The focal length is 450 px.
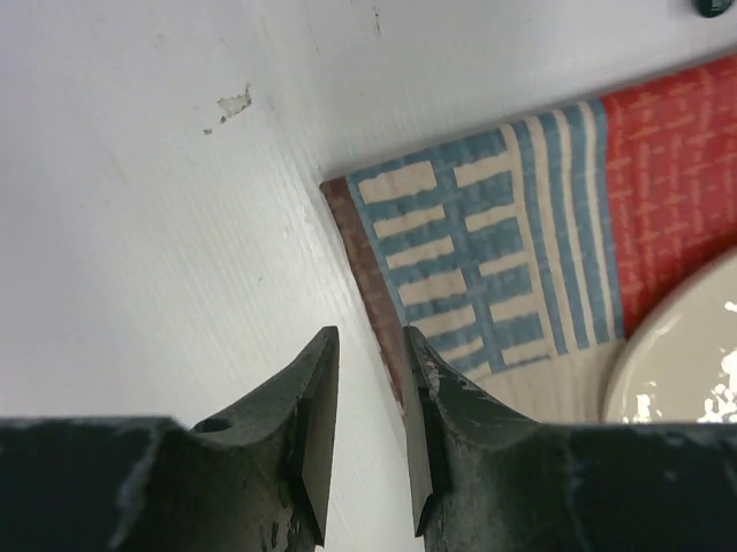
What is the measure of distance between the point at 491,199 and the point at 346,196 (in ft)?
0.212

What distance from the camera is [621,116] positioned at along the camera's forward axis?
185 mm

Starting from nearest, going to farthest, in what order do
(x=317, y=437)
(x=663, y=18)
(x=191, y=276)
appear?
(x=317, y=437) → (x=663, y=18) → (x=191, y=276)

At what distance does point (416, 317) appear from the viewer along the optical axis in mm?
227

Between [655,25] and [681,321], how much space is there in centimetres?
13.9

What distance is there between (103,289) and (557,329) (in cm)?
23.5

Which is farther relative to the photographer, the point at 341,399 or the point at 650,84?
the point at 341,399

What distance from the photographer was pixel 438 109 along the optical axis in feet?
0.628

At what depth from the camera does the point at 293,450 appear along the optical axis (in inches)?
2.48

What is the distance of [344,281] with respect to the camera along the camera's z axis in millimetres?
224

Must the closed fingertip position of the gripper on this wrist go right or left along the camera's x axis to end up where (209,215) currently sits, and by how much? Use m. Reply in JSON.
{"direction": "left", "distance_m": 0.076}

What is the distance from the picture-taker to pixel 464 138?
0.630ft

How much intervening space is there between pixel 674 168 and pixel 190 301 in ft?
0.781

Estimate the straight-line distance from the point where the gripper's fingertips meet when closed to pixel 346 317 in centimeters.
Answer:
8.4

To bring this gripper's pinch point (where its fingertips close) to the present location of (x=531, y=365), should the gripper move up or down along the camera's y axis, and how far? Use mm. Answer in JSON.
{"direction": "down", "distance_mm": 30}

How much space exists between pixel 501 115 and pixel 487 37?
3.1cm

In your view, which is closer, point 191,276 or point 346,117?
point 346,117

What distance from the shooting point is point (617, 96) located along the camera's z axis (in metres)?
0.184

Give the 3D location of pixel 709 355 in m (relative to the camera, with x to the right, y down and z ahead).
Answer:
(0.176, 0.043, 0.233)

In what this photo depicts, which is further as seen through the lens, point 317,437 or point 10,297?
point 10,297

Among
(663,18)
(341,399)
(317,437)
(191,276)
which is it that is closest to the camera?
(317,437)

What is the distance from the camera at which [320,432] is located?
95mm

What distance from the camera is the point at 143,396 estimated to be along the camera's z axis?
25.3 centimetres

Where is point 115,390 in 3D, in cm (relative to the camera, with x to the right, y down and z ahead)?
(-14.7, 6.5, 25.1)

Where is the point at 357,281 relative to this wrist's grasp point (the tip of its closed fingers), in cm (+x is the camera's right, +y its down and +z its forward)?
(-0.6, -1.6, 6.8)

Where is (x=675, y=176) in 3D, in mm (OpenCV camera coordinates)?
(136, -45, 201)

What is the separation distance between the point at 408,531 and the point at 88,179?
0.932ft
